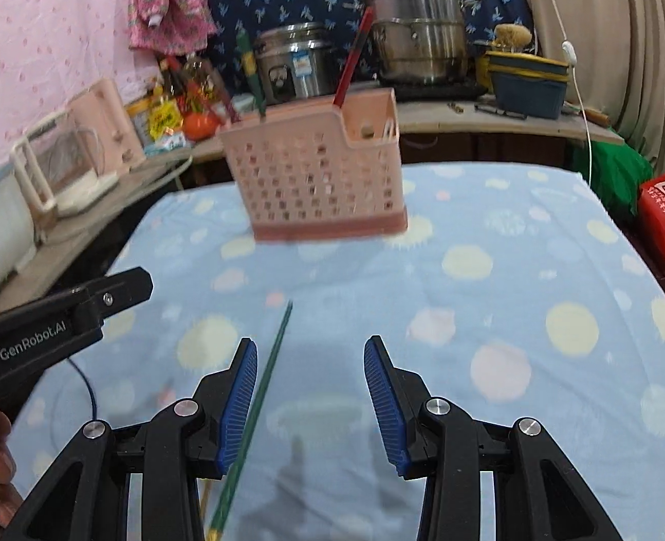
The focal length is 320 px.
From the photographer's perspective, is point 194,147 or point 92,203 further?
point 194,147

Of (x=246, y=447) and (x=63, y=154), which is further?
(x=63, y=154)

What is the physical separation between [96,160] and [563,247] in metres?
0.86

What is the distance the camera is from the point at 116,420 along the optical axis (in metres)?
0.20

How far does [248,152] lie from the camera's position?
30.5 cm

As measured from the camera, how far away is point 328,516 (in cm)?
14.3

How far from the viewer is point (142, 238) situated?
454 millimetres

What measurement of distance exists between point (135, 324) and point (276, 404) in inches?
7.89

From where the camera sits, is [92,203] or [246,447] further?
[92,203]

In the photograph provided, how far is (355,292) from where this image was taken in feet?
0.93

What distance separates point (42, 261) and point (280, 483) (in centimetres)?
49.5

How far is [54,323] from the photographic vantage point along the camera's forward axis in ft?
0.23

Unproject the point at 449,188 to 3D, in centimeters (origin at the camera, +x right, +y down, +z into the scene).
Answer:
(15.8, -10.8, 39.8)

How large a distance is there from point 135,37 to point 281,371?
115.7cm

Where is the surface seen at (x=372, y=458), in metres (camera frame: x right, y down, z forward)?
(0.026, 0.113, 0.168)

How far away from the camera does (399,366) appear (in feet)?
0.71

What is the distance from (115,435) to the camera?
62mm
